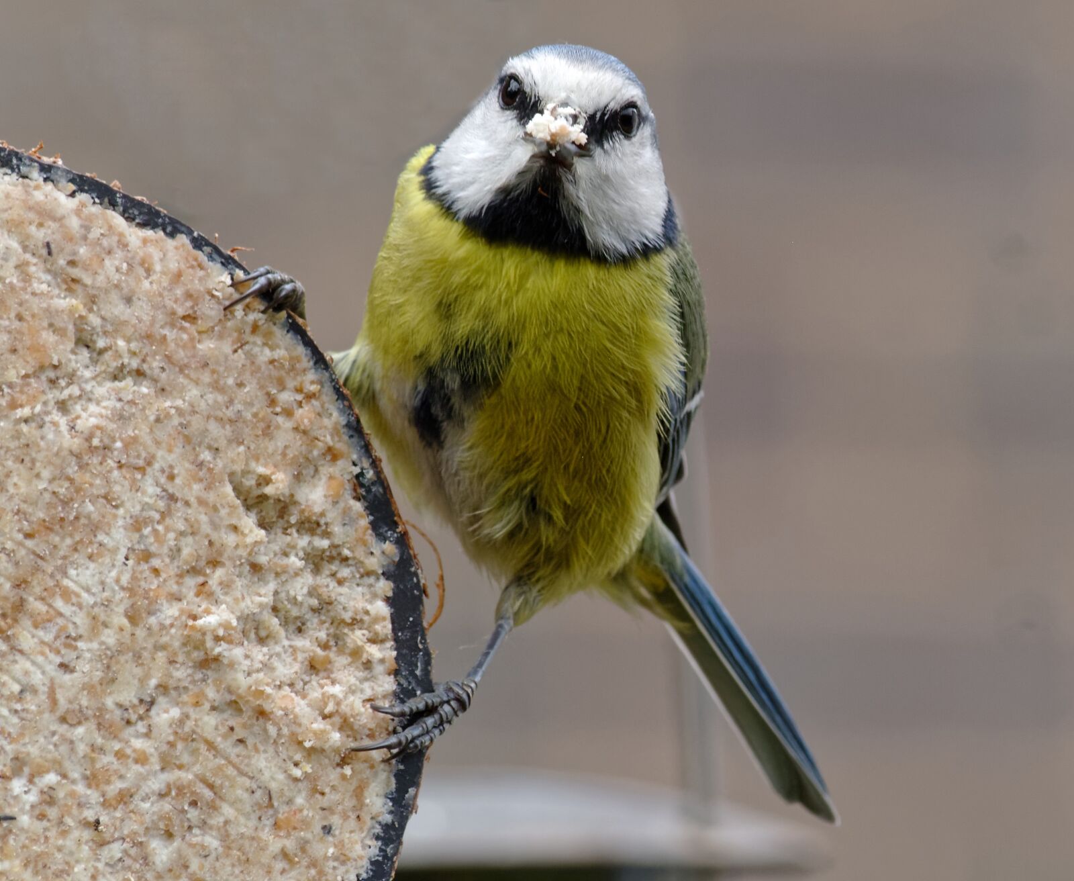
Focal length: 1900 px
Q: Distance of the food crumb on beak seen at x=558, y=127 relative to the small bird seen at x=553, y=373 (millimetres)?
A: Roughly 32 mm in a straight line.
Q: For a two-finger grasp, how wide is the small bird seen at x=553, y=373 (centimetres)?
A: My estimate is 4.7 cm.
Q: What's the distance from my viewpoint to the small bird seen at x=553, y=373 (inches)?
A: Depth: 9.9 in.
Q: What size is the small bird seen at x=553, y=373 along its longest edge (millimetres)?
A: About 103 mm, I think.
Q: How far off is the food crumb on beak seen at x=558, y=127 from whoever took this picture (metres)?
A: It's about 0.242 m away.
